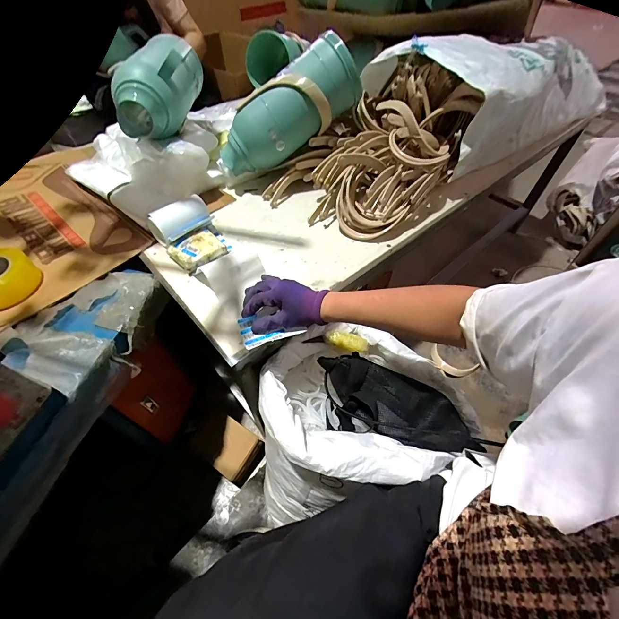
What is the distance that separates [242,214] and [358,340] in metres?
0.422

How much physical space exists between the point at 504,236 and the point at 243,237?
1527 millimetres

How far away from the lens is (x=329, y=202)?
69.8cm

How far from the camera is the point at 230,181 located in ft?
2.639

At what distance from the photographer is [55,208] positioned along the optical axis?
2.451 ft

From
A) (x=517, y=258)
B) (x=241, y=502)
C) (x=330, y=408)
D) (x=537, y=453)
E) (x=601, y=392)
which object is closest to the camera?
(x=601, y=392)

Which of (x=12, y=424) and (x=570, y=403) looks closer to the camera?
(x=570, y=403)

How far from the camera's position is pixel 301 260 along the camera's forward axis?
2.127ft

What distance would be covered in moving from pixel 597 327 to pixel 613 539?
0.127 meters

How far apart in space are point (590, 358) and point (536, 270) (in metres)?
1.759

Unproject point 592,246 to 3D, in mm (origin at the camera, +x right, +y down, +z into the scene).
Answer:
(973, -215, 1042)

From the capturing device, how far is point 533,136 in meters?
0.912

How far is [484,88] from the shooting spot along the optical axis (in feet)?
2.054

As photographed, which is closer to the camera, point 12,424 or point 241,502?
point 12,424

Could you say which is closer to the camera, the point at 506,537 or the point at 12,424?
the point at 506,537

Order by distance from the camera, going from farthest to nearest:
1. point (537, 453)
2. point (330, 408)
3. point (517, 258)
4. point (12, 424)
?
point (517, 258) > point (330, 408) > point (12, 424) > point (537, 453)

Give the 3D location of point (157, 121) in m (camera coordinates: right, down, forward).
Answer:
(-0.326, -0.403, 0.649)

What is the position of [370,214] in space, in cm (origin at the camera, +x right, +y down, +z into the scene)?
(14.3, -22.3, 71.0)

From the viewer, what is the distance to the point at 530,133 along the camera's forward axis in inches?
34.75

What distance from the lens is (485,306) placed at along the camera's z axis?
36.0cm

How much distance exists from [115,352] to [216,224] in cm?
35.7

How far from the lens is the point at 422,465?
1.585 feet

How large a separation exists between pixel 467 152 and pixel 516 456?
0.700m
